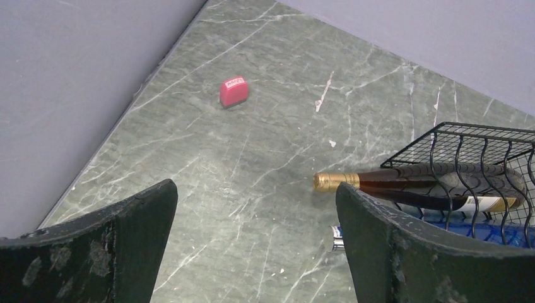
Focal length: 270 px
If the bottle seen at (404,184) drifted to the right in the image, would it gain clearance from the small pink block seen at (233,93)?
yes
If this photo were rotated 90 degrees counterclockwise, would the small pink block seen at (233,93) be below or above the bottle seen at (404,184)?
below
